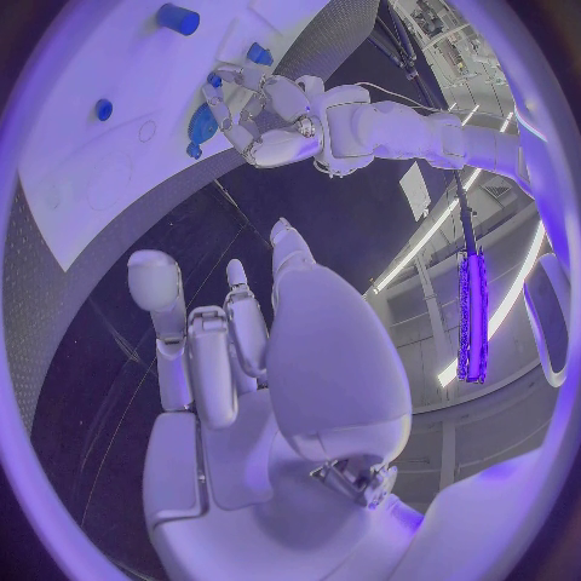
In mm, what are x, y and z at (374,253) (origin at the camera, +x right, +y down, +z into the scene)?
(622, -204, 1016)

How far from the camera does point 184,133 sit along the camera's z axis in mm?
172

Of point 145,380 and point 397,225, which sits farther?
point 397,225

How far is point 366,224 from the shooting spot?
95.6 cm

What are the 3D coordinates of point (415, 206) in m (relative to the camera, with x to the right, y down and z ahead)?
(0.927, -0.477, 0.874)

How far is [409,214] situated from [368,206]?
338 mm

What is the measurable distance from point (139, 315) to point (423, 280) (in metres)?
2.98

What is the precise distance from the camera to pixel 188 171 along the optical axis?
0.829 ft

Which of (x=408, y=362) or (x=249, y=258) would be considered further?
(x=408, y=362)

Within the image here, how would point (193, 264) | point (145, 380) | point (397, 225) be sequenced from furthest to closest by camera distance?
point (397, 225) → point (193, 264) → point (145, 380)

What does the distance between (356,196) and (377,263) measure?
401 millimetres

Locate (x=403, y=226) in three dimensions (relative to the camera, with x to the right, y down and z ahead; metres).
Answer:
(0.835, -0.357, 0.932)

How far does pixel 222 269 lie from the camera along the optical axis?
2.798ft

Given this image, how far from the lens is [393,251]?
39.32 inches

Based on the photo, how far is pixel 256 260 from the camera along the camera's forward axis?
1.01m

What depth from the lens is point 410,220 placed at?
2.989ft

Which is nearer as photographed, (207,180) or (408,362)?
(207,180)

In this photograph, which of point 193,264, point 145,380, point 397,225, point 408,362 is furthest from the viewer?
point 408,362

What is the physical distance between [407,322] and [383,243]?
189.2 cm

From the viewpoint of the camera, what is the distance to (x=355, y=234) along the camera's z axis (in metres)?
0.98

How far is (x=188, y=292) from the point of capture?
718 mm

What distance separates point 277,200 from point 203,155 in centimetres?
68.9

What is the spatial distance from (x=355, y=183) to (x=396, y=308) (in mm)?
2279
